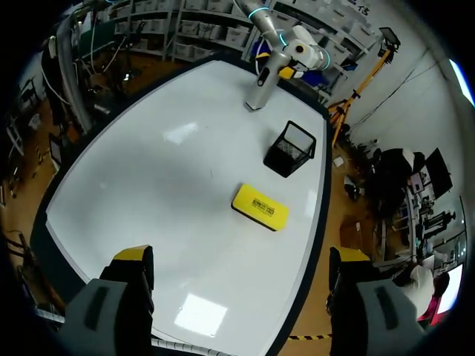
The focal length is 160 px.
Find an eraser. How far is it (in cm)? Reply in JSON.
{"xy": [260, 207], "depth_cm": 28.6}
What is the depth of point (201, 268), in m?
0.232
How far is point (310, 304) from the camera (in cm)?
95.7
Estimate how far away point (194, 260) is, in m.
0.234
